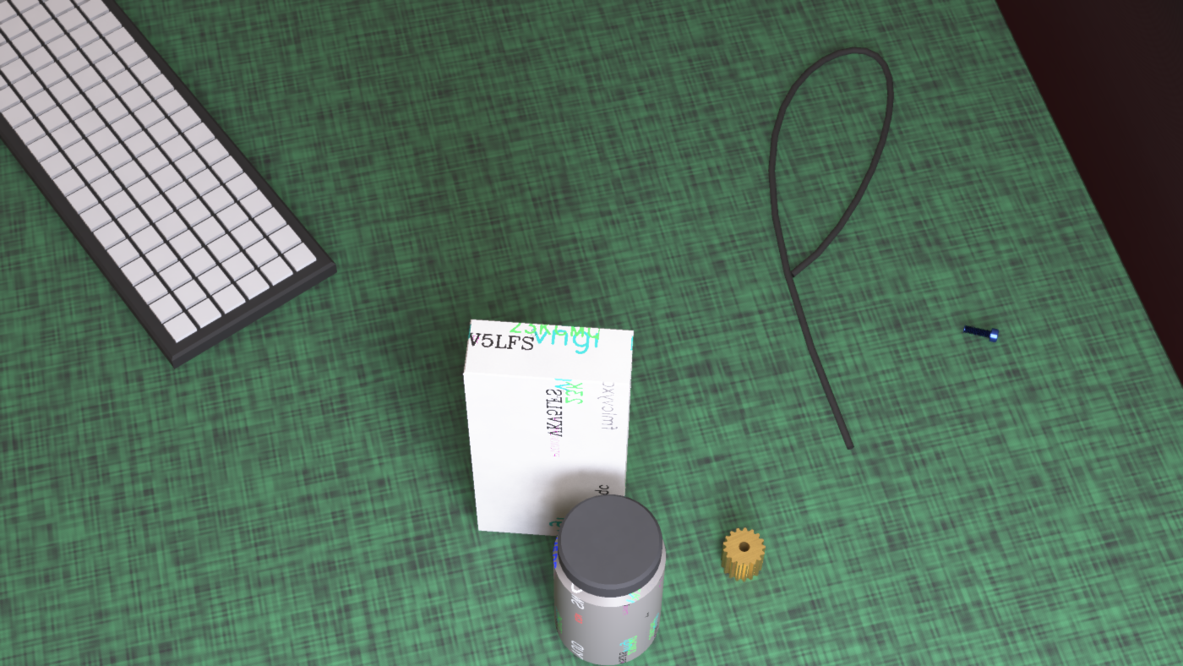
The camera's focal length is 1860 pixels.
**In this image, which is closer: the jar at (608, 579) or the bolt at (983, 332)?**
The jar

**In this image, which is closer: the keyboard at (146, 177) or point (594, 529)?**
Point (594, 529)

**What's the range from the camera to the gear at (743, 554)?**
Approximately 1.15 meters

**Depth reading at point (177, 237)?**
Approximately 1.29 meters

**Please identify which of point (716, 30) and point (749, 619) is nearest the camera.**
Point (749, 619)

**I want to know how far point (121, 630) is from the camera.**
Approximately 1.15 meters

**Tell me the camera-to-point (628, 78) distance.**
Approximately 1.39 meters

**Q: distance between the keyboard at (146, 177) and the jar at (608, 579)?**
Approximately 0.49 meters

